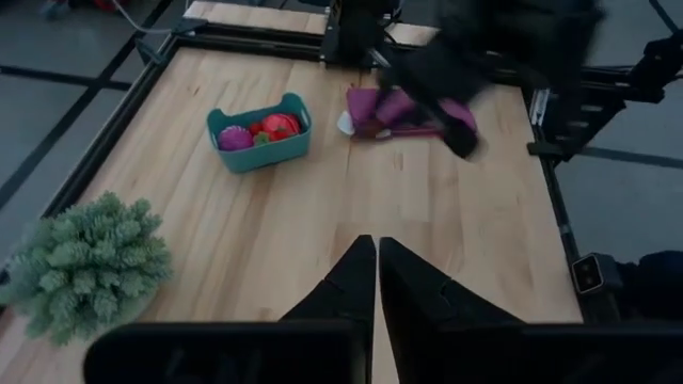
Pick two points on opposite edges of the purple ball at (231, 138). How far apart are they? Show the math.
True size ≈ 5.1 cm
Edges: (217, 140), (251, 136)
Size in the image = √((251 − 217)² + (140 − 136)²) = 34 px
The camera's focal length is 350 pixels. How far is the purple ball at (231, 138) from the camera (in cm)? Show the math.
Depth = focal length × true size ÷ size in the image = 350 × 5.1 ÷ 34 = 52.5 cm
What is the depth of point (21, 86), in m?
1.805
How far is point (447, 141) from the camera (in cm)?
35.9
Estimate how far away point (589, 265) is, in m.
0.448
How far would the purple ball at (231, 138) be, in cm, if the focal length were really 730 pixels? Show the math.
Depth = focal length × true size ÷ size in the image = 730 × 5.1 ÷ 34 = 109.5 cm
